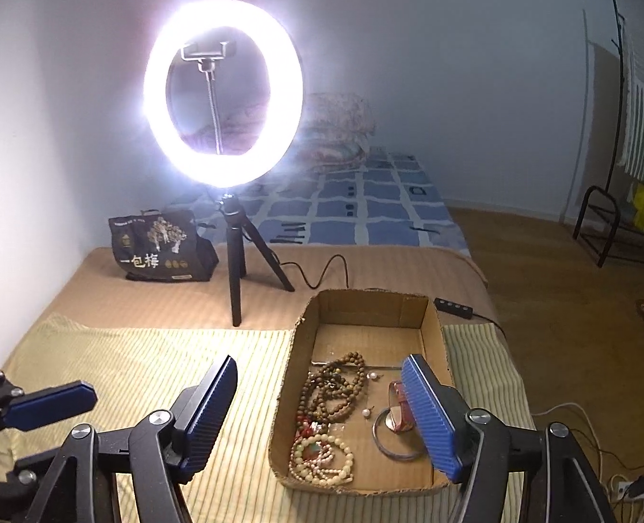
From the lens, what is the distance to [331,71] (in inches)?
50.48

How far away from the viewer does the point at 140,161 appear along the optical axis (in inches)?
32.40

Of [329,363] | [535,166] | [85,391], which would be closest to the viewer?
[85,391]

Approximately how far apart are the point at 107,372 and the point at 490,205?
188.6 centimetres

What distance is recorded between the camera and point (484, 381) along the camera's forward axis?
31.7 cm

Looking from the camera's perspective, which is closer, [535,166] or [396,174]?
[396,174]

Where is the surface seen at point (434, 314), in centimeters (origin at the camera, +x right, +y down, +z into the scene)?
(14.3, 6.6, 35.2)

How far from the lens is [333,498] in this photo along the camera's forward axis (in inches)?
8.64

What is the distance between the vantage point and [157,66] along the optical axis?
0.956 ft

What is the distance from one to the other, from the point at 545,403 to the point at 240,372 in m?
0.781

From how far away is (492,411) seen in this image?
28.1 centimetres

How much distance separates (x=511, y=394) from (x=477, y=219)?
1403 millimetres

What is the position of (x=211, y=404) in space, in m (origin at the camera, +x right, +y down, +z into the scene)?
(-0.036, 0.046, 0.082)

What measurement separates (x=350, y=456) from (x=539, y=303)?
1.037 meters

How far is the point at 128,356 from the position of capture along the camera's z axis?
1.230 feet

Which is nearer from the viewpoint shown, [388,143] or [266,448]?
[266,448]

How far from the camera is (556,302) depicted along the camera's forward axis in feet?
2.921

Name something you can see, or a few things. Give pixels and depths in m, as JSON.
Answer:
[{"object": "tray", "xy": [430, 312], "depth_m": 0.368}]
